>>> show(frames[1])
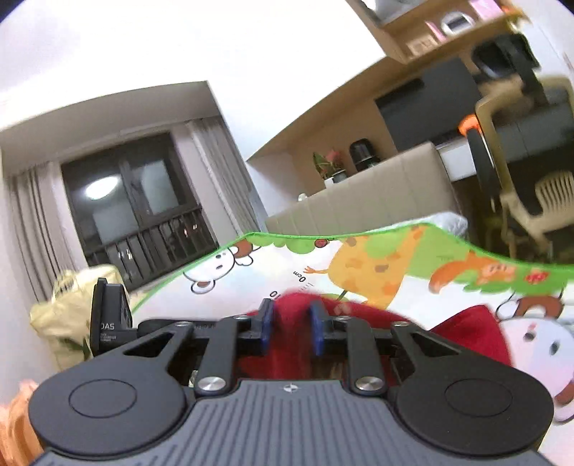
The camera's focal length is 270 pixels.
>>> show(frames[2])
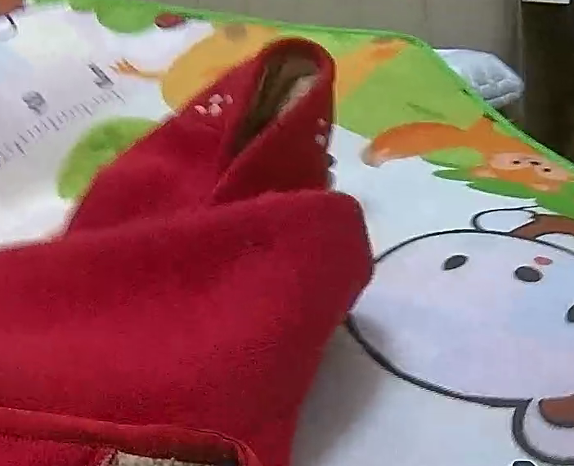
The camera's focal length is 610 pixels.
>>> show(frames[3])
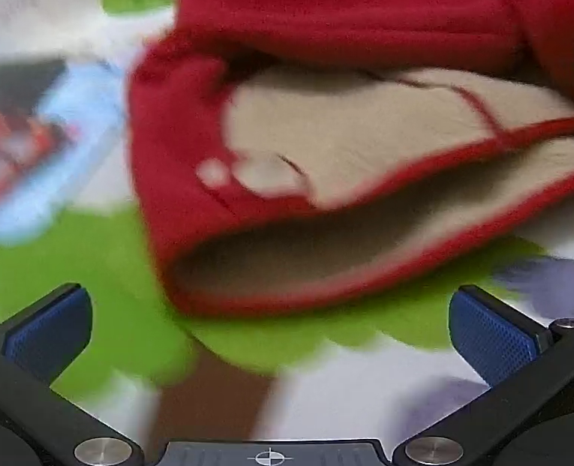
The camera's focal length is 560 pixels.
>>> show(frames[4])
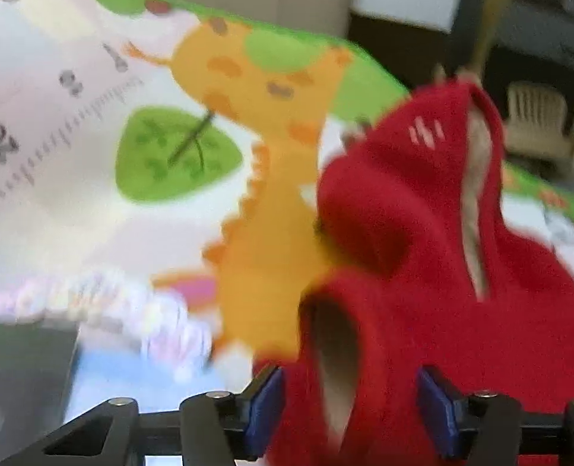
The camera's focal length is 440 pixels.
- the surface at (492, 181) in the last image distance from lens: 0.3m.
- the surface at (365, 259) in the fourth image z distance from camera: 0.3m.
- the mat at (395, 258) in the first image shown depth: 0.7m.
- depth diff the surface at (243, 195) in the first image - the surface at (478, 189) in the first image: 1.7m.
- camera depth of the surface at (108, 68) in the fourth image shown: 0.4m.
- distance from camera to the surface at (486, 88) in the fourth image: 0.9m.
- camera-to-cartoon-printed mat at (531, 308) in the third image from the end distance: 0.3m.
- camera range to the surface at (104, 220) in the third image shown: 0.3m.
